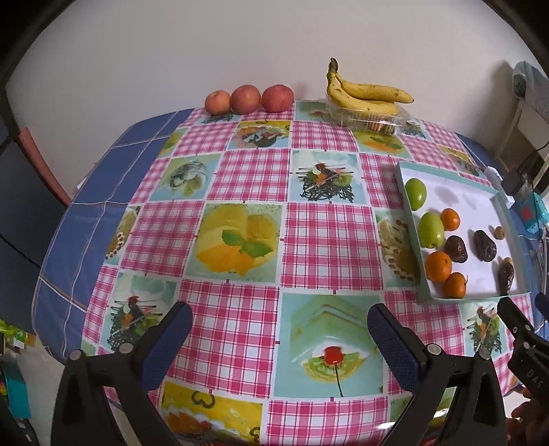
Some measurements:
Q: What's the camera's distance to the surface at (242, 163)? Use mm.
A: 340 mm
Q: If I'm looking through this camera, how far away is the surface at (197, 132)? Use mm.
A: 406 mm
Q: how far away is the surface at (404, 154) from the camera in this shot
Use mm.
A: 333 mm
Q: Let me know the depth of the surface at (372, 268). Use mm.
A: 235 mm
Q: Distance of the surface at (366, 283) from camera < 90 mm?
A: no
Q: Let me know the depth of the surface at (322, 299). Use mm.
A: 220 mm
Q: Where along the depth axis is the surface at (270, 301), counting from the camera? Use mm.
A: 222 mm
